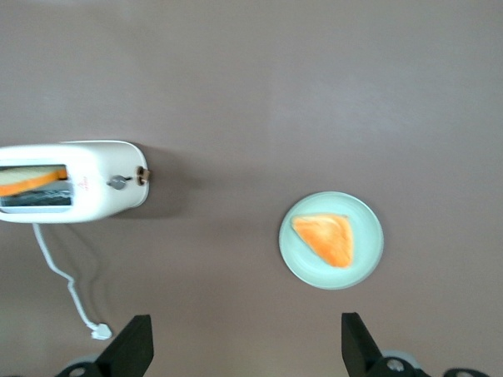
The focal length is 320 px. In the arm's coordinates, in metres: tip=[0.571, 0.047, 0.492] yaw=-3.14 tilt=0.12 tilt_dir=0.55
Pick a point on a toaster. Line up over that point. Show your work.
Toaster: pixel (101, 195)
Where the gripper would land: (292, 179)
Offset right in the image ≈ -0.301 m
Offset up in the image ≈ -0.004 m
Image right, in the arm's axes = (cos(yaw), sin(yaw)) = (cos(-3.14), sin(-3.14)) = (-1.000, -0.002)
Image up, in the arm's axes = (-sin(yaw), cos(yaw)) = (0.002, -1.000)
Move = offset right × image right + offset up × image up = -0.301 × (-1.000, -0.002) + (-0.004) × (0.002, -1.000) = (0.301, 0.005) m
Goal = tip + move = (0.571, 0.047) + (0.301, 0.005) = (0.872, 0.052) m
Distance to move = √(0.301² + 0.005²) = 0.301 m
Lined up already (within 0.02 m)? 0.301 ≥ 0.02, so no
